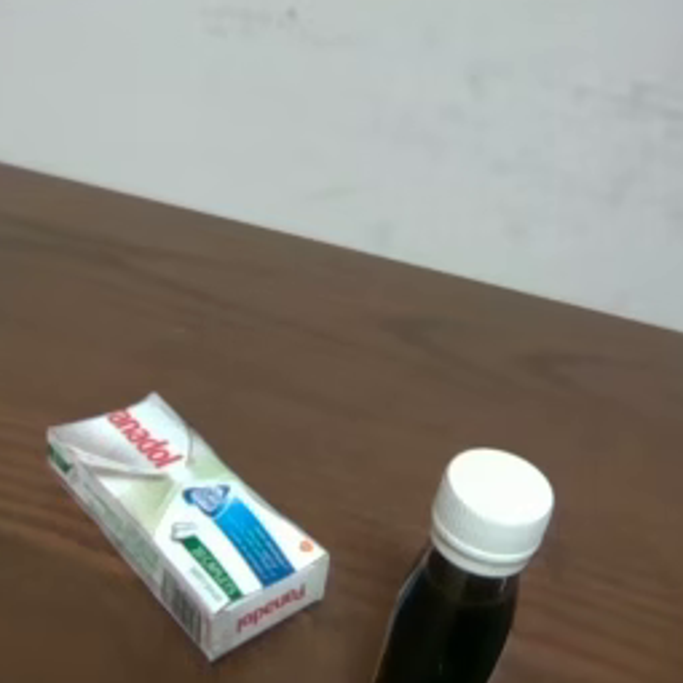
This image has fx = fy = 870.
Which one is physically more compact, the white cap @ column 496, row 491 or the smooth white Panadol packet?
Answer: the white cap
Seen from the wrist camera, is moving the smooth white Panadol packet toward the white cap @ column 496, row 491 a move to the right or to the left?
Answer: right
